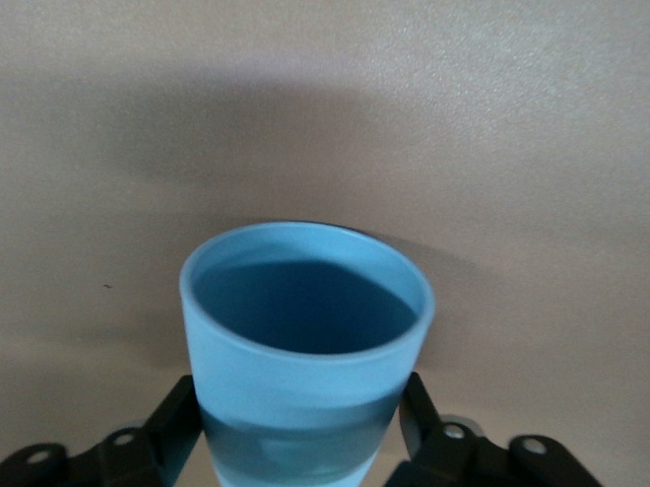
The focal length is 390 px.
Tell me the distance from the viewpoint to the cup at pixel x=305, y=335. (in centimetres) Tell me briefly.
Somewhere near 17.3 centimeters.
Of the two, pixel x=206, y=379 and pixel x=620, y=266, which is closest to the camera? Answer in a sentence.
That's pixel x=206, y=379.
